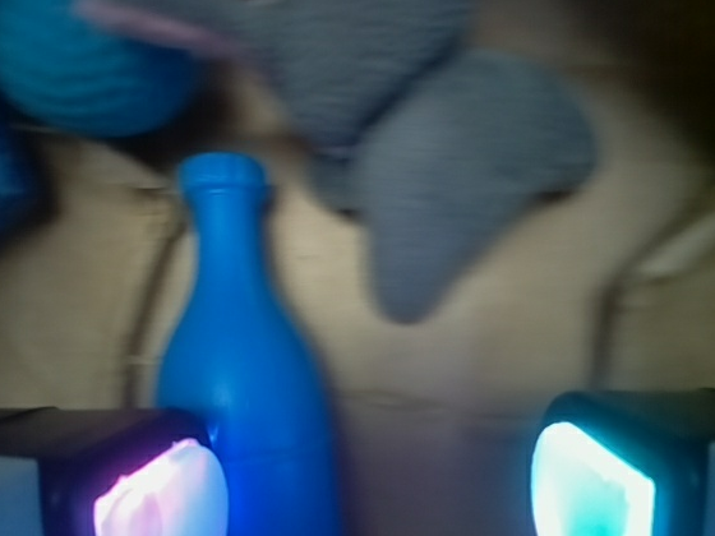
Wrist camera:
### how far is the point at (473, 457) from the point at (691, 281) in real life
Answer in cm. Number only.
6.3

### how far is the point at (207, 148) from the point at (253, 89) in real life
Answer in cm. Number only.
1.6

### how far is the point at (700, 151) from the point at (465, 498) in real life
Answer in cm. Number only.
9.7

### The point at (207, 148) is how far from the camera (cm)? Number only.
9.2

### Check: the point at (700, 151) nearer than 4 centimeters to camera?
No

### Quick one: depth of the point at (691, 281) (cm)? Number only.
9.1

